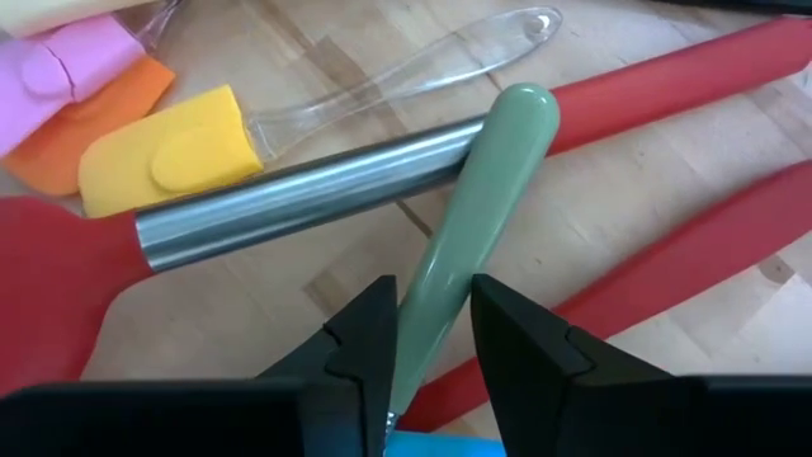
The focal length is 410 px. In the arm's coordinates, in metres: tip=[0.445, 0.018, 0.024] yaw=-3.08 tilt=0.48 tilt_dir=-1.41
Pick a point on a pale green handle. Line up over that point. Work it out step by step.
Pale green handle: at (438, 298)
Where the gripper would land: (445, 299)
Gap right in the picture ≈ -0.002 m
Gap up in the picture ≈ 0.000 m
Picture right, in the arm's axes = (cos(yaw), sin(yaw)) = (cos(-3.08), sin(-3.08)) = (-0.998, -0.062)
Picture up, in the arm's axes = (-sin(yaw), cos(yaw)) = (0.062, -0.998)
Move = gap right × picture right + gap up × picture up = -0.002 × (-0.998, -0.062) + 0.000 × (0.062, -0.998) = (0.002, 0.000) m
Target = tip + move = (0.445, 0.018) + (0.002, 0.000) = (0.447, 0.018) m
Distance to move = √(0.002² + 0.000²) = 0.002 m
Lined up before the move (within 0.02 m)? 0.002 < 0.02, so yes
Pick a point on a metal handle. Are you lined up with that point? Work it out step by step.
Metal handle: at (306, 191)
Where the gripper would land: (445, 299)
Gap right in the picture ≈ -0.039 m
Gap up in the picture ≈ 0.029 m
Picture right, in the arm's axes = (cos(yaw), sin(yaw)) = (cos(-3.08), sin(-3.08)) = (-0.998, -0.062)
Picture up, in the arm's axes = (-sin(yaw), cos(yaw)) = (0.062, -0.998)
Move = gap right × picture right + gap up × picture up = -0.039 × (-0.998, -0.062) + 0.029 × (0.062, -0.998) = (0.041, -0.027) m
Target = tip + move = (0.445, 0.018) + (0.041, -0.027) = (0.486, -0.009) m
Distance to move = √(0.041² + (-0.027)²) = 0.049 m
Lined up (within 0.02 m)? 0.049 ≥ 0.02, so no
